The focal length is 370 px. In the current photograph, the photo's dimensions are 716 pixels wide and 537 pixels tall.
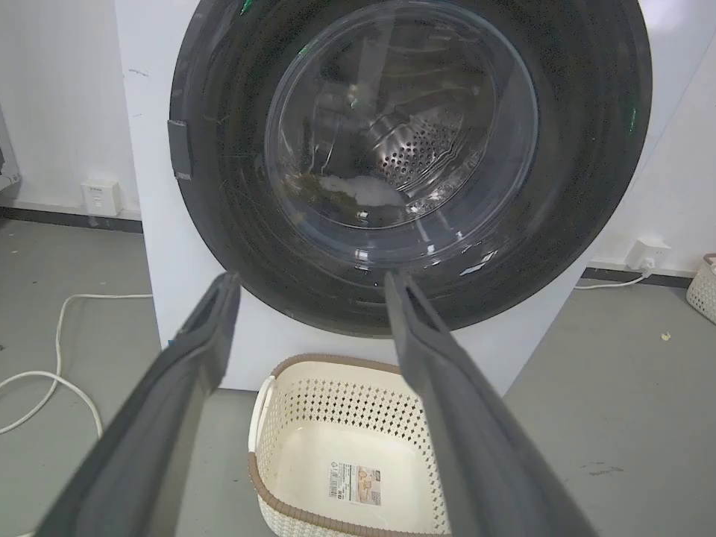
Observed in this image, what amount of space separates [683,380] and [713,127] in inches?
26.29

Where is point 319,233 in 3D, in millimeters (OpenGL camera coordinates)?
(-54, 48, -493)

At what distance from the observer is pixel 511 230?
0.455 metres

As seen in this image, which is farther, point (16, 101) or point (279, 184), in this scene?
point (16, 101)

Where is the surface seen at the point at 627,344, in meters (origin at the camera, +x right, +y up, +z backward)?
(0.696, -0.196, -1.013)

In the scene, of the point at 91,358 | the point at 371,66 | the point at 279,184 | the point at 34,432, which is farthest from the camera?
the point at 91,358

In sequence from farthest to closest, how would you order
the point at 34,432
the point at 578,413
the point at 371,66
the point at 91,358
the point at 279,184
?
the point at 578,413
the point at 91,358
the point at 34,432
the point at 279,184
the point at 371,66

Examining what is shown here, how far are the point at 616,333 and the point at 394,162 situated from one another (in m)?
0.918

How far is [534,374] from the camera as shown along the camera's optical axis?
86.4 cm

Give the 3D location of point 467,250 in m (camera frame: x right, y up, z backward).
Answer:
(0.135, 0.023, -0.478)

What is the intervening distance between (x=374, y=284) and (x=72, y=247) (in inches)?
37.22

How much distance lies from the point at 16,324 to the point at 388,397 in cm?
79.2

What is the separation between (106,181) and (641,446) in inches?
55.46

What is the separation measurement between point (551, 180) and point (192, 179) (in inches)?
15.60

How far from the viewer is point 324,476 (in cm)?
57.8

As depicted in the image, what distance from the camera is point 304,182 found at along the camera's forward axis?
1.510 ft

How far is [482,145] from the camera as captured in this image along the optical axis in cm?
44.6

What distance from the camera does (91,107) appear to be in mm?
842

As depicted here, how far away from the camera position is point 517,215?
447mm

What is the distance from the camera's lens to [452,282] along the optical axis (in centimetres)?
48.6

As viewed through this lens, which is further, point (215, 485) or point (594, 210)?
point (215, 485)

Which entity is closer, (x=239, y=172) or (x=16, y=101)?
(x=239, y=172)

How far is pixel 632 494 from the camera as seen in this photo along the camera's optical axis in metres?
0.671
